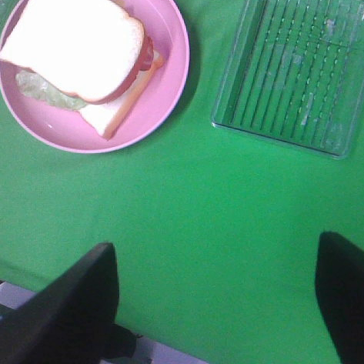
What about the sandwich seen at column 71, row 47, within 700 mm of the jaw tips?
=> yep
